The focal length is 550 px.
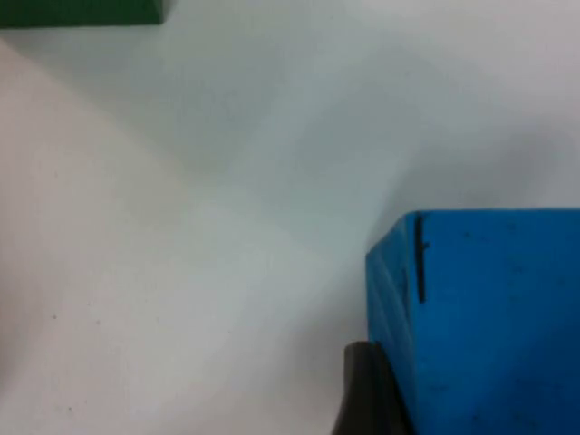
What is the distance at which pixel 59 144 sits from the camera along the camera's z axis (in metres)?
0.148

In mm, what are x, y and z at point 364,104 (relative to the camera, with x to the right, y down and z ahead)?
(21, -36, 155)

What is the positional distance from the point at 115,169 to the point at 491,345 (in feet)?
0.343

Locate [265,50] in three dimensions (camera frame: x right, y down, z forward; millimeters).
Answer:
(-7, -52, 157)

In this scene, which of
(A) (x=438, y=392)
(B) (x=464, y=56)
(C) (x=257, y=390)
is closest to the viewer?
(A) (x=438, y=392)

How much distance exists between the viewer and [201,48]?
0.156 metres

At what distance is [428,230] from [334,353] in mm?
62

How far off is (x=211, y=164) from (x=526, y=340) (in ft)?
0.303

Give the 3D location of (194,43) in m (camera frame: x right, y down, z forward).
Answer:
(-0.027, -0.053, 0.156)

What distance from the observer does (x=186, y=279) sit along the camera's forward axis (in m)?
0.142

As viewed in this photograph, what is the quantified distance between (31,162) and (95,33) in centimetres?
4.1

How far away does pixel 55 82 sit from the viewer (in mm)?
152

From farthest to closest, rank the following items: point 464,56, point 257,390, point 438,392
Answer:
point 464,56
point 257,390
point 438,392

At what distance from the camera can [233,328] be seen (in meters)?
0.140

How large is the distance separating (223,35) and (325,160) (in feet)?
0.152

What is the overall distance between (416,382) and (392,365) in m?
0.017

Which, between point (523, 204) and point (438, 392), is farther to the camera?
point (523, 204)

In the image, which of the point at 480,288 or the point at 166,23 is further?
the point at 166,23

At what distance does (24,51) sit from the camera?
0.153m

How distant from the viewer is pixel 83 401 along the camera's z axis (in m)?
0.135

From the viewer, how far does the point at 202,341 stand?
0.457 ft

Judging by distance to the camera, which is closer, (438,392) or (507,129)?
(438,392)

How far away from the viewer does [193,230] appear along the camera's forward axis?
0.145 m
